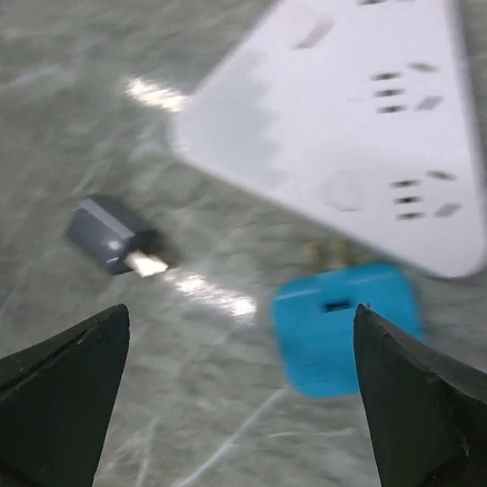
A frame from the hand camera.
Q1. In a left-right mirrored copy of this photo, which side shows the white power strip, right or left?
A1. left

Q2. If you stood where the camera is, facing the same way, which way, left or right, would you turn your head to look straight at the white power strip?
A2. right

